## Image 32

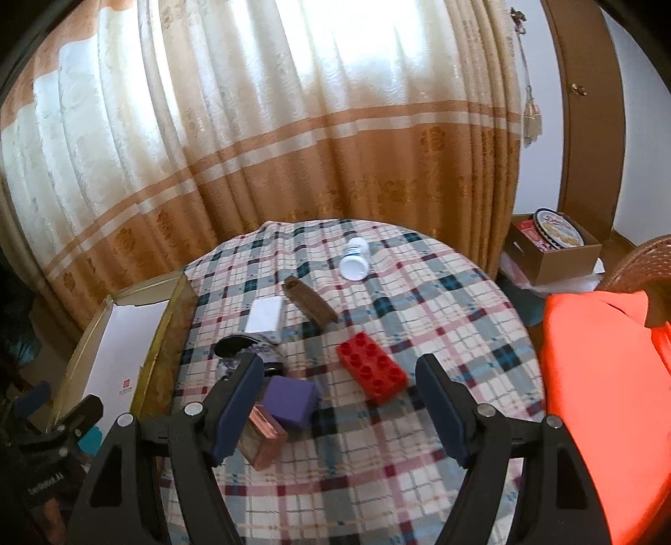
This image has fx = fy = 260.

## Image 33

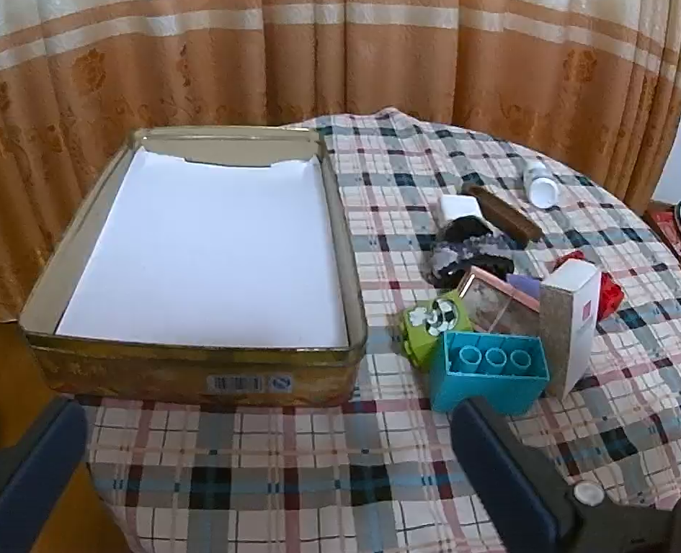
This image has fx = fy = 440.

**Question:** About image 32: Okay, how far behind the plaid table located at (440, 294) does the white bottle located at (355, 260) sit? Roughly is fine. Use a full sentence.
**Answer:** The depth of the white bottle located at (355, 260) minus the depth of the plaid table located at (440, 294) comes out to 40 millimetres.

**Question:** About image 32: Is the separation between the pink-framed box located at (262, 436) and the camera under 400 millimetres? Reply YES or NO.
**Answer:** YES

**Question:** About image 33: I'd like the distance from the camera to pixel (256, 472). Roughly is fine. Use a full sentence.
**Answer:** Relative to the camera, pixel (256, 472) sits at a depth of 207 millimetres.

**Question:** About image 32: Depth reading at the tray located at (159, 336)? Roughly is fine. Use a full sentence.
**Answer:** The distance between the camera and the tray located at (159, 336) comes out to 232 millimetres.

